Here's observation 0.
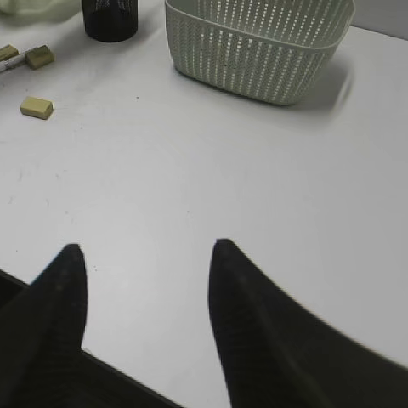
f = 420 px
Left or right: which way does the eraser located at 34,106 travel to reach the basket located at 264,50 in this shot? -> right
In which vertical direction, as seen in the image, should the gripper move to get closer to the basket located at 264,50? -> up
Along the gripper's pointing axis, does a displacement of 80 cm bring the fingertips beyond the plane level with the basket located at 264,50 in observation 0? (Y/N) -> Y
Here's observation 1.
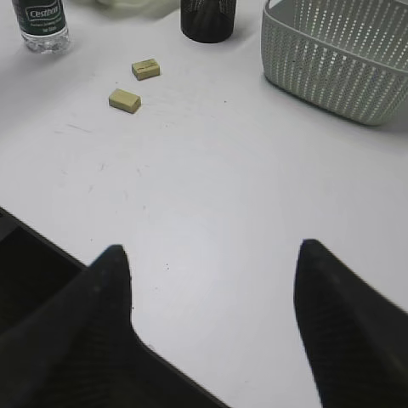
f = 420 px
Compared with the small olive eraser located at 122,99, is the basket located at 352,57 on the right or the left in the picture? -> right
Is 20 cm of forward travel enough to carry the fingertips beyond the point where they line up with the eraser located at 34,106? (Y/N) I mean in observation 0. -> N
